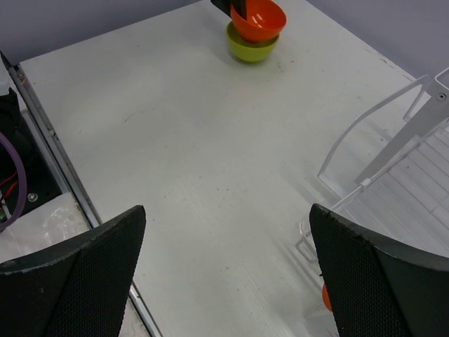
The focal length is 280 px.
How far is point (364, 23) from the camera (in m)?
0.664
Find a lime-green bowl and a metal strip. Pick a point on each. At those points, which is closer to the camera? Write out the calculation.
Lime-green bowl: at (248, 52), depth ~ 55.2 cm
Metal strip: at (58, 161), depth ~ 46.1 cm
Depths: 46.1 < 55.2
Closer to the camera: metal strip
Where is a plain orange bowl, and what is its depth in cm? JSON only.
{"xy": [265, 21], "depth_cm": 56.8}
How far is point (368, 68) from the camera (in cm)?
61.7
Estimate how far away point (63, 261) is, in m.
0.079
